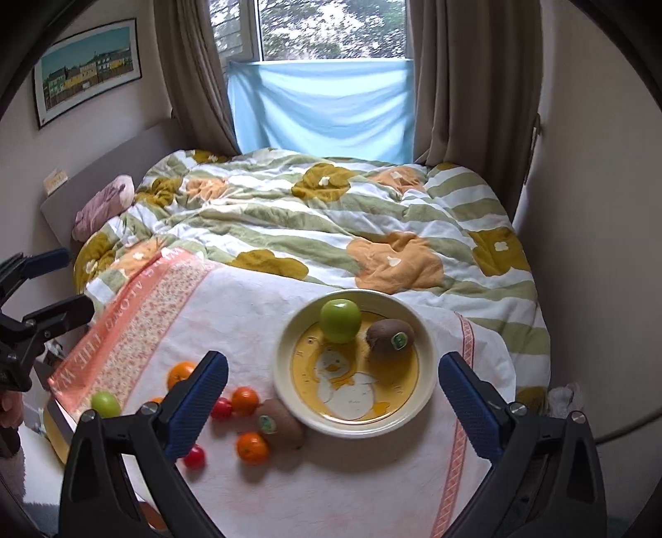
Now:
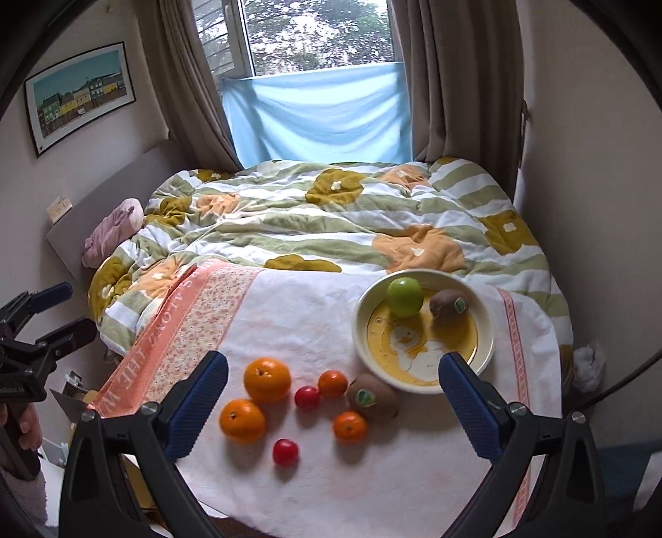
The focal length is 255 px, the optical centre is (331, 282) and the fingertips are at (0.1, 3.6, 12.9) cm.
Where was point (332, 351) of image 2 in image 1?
[256, 365]
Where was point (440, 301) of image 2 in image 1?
[377, 332]
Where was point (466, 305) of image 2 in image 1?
[408, 340]
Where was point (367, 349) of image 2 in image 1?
[288, 371]
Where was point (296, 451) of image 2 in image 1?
[203, 457]
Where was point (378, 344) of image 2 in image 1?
[303, 367]
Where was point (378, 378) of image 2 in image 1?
[286, 407]
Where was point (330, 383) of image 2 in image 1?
[242, 400]
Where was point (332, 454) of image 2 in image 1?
[236, 468]
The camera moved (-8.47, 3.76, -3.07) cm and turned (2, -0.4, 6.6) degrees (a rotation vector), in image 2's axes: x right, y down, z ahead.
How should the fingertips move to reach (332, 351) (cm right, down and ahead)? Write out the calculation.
Same point in image 1: (256, 365)
Lens distortion: too large to triangulate
Estimated depth ≈ 34.5 cm
Right of the camera ≈ 0.1 cm
Down from the camera ≈ 9.5 cm
From the fingertips = (right, down, depth) − fingertips = (0.1, 9.5, 34.5) − (0.1, 3.6, 12.9) = (0.0, 5.9, 21.6) cm
Would closing now pinch that exact spot? no
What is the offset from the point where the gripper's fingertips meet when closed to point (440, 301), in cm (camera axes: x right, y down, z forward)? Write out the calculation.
Same point in image 1: (377, 332)
Lens distortion: too large to triangulate
Estimated depth ≈ 32.3 cm
Right of the camera ≈ 14.8 cm
Down from the camera ≈ 2.6 cm
From the fingertips = (right, down, depth) − fingertips = (14.8, 2.6, 32.3) − (0.1, 3.6, 12.9) = (14.7, -1.0, 19.4) cm
Would closing now pinch that exact spot? no
